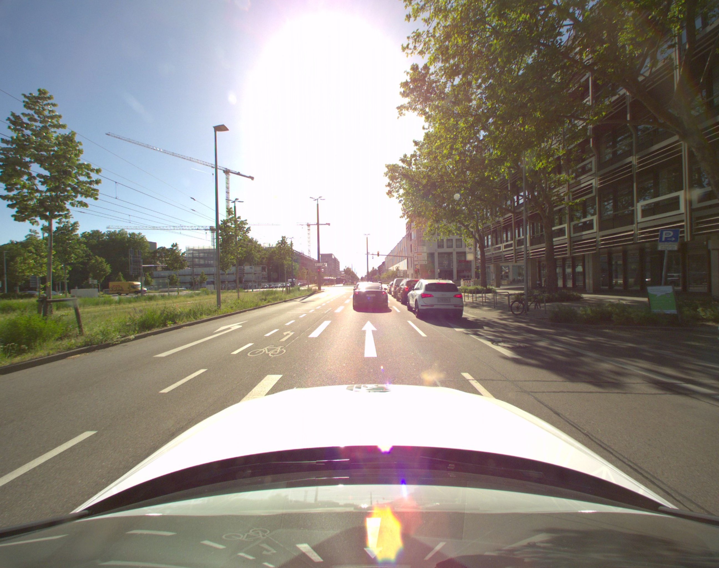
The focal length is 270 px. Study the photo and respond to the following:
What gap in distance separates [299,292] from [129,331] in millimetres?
20583

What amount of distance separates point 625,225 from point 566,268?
16124mm

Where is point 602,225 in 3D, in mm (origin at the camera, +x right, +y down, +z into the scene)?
(16888, -4011, 19109)

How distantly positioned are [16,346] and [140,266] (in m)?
50.6

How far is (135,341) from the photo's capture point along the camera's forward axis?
683 cm

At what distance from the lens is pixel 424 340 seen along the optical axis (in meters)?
6.72

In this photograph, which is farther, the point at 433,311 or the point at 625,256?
the point at 625,256

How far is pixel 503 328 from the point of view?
28.9 feet

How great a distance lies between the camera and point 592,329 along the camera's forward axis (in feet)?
28.2

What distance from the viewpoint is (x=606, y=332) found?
8123 millimetres

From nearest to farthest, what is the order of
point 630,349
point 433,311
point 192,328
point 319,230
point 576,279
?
point 630,349 < point 192,328 < point 433,311 < point 576,279 < point 319,230

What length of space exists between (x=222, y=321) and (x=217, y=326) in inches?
53.2

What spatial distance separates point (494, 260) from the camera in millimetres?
32787

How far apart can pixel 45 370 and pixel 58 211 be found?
4.30 meters

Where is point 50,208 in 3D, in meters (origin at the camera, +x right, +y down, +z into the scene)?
(-7.33, -1.71, 6.28)

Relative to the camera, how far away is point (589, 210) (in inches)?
813

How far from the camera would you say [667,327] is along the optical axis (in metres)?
8.03

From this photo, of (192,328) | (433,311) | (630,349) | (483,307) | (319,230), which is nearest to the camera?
(630,349)

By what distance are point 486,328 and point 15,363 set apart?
35.8 feet

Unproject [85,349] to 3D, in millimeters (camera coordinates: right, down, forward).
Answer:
(-5931, 1413, 5711)

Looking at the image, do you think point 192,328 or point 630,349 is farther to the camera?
point 192,328

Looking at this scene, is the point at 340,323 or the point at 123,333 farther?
the point at 340,323

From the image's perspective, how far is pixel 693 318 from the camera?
8667 mm
